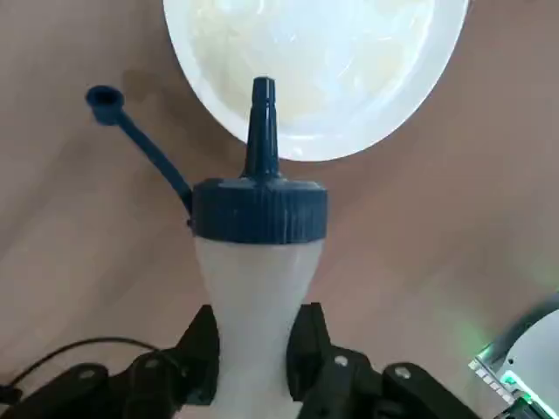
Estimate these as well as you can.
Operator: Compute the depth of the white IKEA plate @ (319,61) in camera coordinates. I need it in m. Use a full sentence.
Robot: Relative to the camera, the white IKEA plate @ (319,61) sits at a depth of 0.222 meters.
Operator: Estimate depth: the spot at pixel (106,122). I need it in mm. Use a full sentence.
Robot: The spot at pixel (106,122) has a depth from the camera of 197 millimeters.
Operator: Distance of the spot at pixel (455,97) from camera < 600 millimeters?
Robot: yep
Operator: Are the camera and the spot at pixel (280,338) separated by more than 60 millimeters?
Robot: yep
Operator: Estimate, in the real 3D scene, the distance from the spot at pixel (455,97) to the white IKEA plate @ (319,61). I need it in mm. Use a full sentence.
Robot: The segment joining the spot at pixel (455,97) and the white IKEA plate @ (319,61) has a length of 123 millimeters.
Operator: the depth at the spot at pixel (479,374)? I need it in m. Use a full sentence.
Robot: The distance between the lens and the spot at pixel (479,374) is 0.537 meters.
